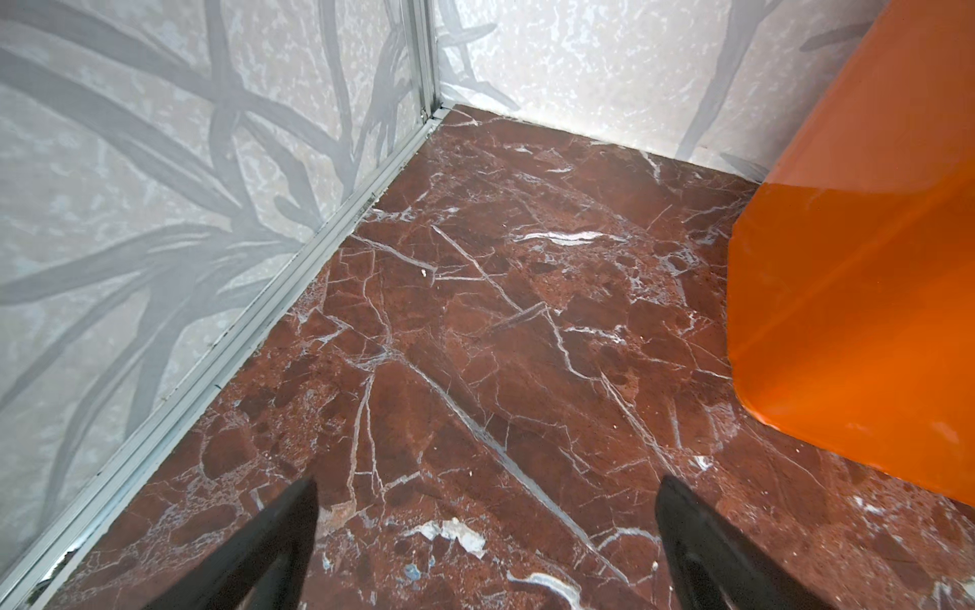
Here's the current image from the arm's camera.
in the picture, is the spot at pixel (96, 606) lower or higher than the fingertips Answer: lower
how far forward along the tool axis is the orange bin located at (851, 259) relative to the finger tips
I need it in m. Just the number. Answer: 0.122
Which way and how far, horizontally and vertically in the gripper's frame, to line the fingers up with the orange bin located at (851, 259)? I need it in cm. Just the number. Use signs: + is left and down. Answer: -21.3, -2.1
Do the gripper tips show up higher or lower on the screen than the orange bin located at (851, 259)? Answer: lower
